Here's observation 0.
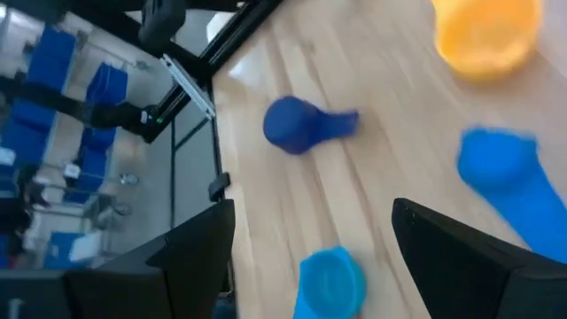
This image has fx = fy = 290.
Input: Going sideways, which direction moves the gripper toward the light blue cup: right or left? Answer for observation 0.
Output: right
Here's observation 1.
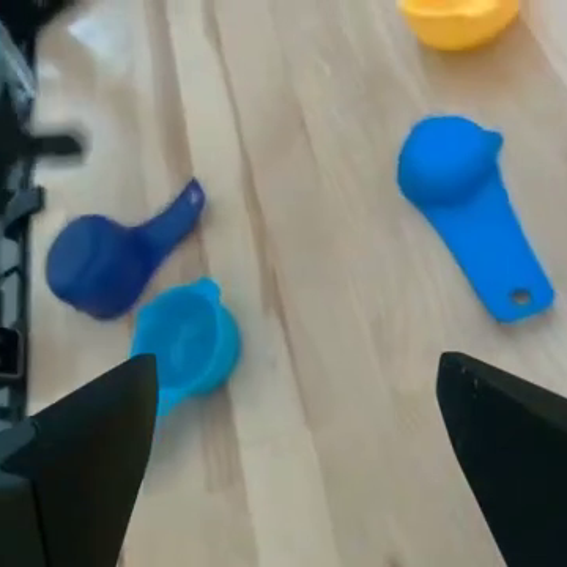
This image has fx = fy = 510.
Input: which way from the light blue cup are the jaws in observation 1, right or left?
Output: right
